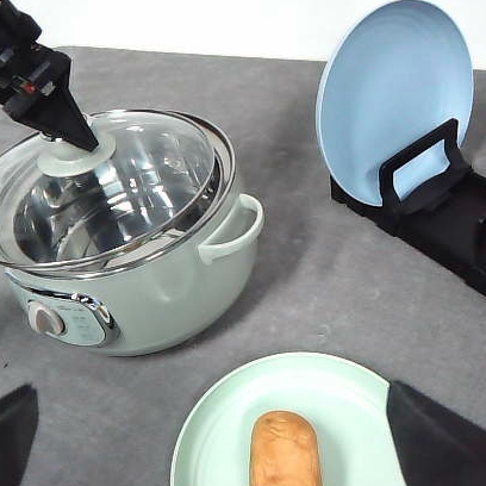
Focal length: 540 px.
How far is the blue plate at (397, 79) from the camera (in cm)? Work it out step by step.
Physical size ≈ 19.1 cm
Edges: (321, 150), (463, 41)
Size in the image = √((463 − 321)² + (150 − 41)²) = 179 px
Distance from the camera = focal length × physical size ÷ size in the image = 540 × 19.1 ÷ 179 = 57.6 cm
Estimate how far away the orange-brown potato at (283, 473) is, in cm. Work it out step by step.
Physical size ≈ 5.0 cm
Edges: (250, 476), (320, 471)
Size in the image = √((320 − 250)² + (476 − 471)²) = 70 px
Distance from the camera = focal length × physical size ÷ size in the image = 540 × 5.0 ÷ 70 = 38.6 cm
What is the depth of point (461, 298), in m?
0.51
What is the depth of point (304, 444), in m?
0.39
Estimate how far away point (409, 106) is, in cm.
57.4
